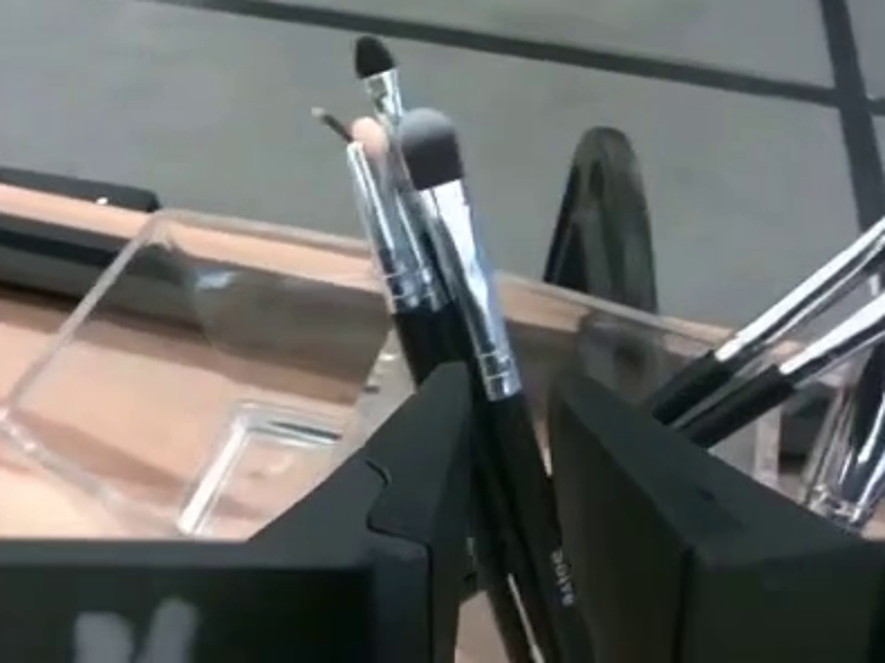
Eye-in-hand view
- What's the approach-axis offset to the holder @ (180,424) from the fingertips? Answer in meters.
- Roughly 0.080 meters
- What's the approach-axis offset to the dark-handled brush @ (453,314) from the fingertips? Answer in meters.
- Roughly 0.015 meters
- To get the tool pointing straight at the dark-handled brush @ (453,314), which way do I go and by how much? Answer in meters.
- Left by 0.008 meters, up by 0.005 meters
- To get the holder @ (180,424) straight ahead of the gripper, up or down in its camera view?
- Down
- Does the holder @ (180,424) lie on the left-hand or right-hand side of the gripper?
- Left
